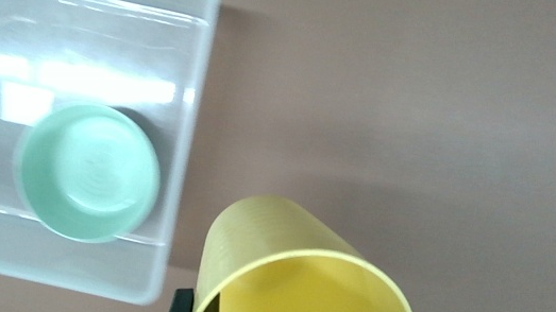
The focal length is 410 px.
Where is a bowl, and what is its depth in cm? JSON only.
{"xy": [88, 172], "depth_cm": 39.3}
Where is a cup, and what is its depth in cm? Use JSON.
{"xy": [302, 302], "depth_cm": 21.3}
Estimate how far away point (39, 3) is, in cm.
36.6
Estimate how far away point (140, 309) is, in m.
0.415
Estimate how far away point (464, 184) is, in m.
0.386
